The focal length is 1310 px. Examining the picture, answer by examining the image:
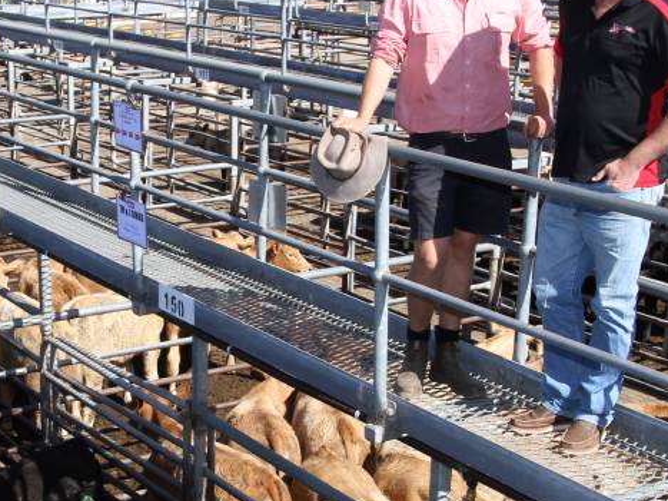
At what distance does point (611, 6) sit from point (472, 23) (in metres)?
0.63

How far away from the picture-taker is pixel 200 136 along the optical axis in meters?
18.5

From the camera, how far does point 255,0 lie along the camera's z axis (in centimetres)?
2301

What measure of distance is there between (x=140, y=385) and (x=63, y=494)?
91cm

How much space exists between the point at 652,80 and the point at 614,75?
0.14 metres

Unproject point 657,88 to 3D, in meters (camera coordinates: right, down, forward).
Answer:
(1.16, -0.58, 4.95)

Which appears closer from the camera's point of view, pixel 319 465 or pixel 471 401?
pixel 471 401

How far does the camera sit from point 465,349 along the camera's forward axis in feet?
19.0

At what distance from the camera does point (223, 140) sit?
1637cm

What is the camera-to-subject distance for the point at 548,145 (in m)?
6.67

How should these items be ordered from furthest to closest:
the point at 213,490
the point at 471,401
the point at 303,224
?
1. the point at 303,224
2. the point at 213,490
3. the point at 471,401

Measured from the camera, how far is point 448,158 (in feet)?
15.8

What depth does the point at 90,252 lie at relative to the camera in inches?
280

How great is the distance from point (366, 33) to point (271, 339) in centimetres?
1026

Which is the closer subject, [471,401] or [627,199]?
[627,199]

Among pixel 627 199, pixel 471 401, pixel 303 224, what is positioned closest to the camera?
pixel 627 199

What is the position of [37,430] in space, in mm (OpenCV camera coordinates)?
(-2032, 1233, 8787)

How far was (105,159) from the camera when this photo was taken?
15.5 meters

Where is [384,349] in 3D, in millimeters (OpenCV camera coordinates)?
(185, 375, 4953)

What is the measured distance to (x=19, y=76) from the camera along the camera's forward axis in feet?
69.8

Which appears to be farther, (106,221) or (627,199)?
(106,221)

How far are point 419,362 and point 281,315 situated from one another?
853 millimetres

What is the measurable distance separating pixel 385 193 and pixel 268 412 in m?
3.70
